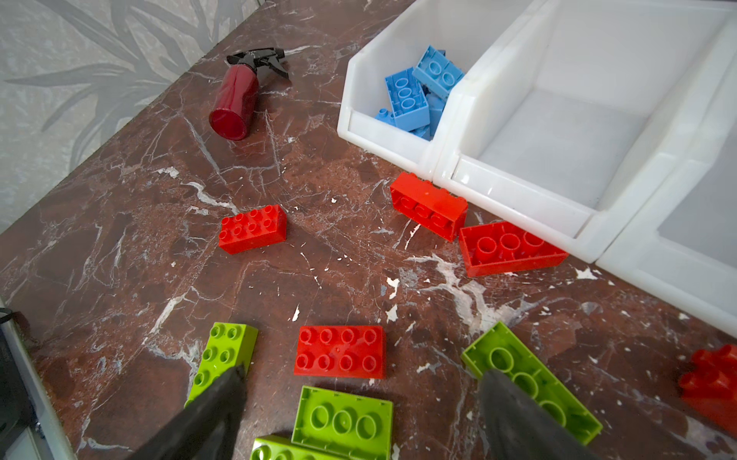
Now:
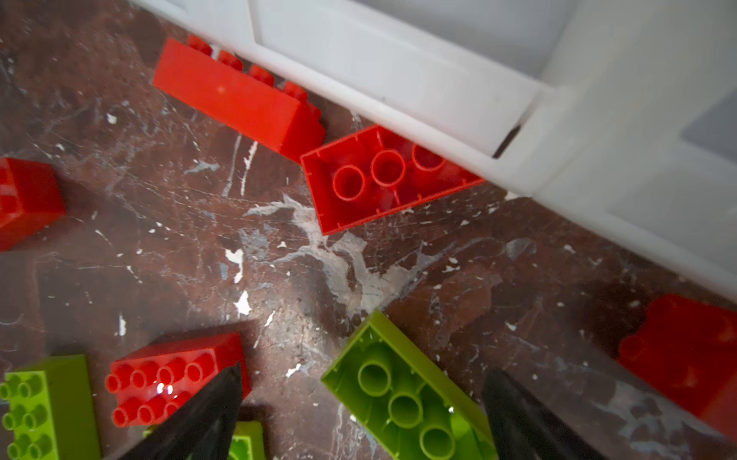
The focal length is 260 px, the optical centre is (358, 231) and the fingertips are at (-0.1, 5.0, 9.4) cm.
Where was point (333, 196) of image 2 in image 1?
[477, 250]
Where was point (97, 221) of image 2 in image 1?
[303, 248]
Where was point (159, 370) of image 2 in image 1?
[342, 333]
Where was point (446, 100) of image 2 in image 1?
[548, 212]
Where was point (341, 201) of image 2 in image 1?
[482, 253]
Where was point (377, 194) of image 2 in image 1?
[504, 253]
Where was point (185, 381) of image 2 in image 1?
[356, 345]
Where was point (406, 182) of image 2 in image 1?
[521, 249]
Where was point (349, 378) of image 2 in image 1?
[483, 357]
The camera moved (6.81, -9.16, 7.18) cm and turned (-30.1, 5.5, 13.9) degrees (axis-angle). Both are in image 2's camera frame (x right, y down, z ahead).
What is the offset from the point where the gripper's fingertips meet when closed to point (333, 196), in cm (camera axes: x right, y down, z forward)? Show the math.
Match in image 1: (477, 250)
Lens distortion: small
Corrected for the turn = (477, 250) rotated by (30.1, -5.5, -13.9) degrees = (445, 77)
Parallax in y = 77 − 196 = -119 px
Pixels from centre = 77 − 231 = -154 px
Depth = (focal length × move down − pixels from centre × move ahead) ÷ parallax = (260 × (-9.16) − (-154) × 7.18) ÷ (-119) = (-2381.6 − (-1105.72)) ÷ (-119) = -1275.88 ÷ (-119) = 10.7 cm
Right of the camera = (x − centre x) × depth ÷ focal length = (333 − 358) × 10.7 ÷ 260 = -1.0 cm
Down from the camera = (y − centre y) × depth ÷ focal length = (196 − 231) × 10.7 ÷ 260 = -1.4 cm
Offset = (right, down, depth) − fingertips = (-1.0, -1.4, 10.7) − (-0.1, 5.0, 9.4) = (-0.9, -6.4, 1.3) cm
Is that point where the fingertips would close? no
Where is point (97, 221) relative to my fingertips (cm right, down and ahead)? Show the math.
Match in image 1: (303, 248)
Lens distortion: small
Corrected for the turn = (303, 248) rotated by (30.1, -5.5, -13.9) degrees = (257, 121)
Parallax in x = 257 − 97 = 160 px
Pixels from centre = 257 − 358 = -101 px
Depth = (focal length × move right − pixels from centre × move ahead) ÷ parallax = (260 × 6.81 − (-101) × 7.18) ÷ 160 = (1770.6 − (-725.18)) ÷ 160 = 2495.78 ÷ 160 = 15.6 cm
Right of the camera = (x − centre x) × depth ÷ focal length = (97 − 358) × 15.6 ÷ 260 = -15.7 cm
Down from the camera = (y − centre y) × depth ÷ focal length = (221 − 231) × 15.6 ÷ 260 = -0.6 cm
Offset = (right, down, depth) − fingertips = (-15.7, -0.6, 15.6) − (-0.1, 5.0, 9.4) = (-15.6, -5.6, 6.2) cm
Is that point where the fingertips would close? no
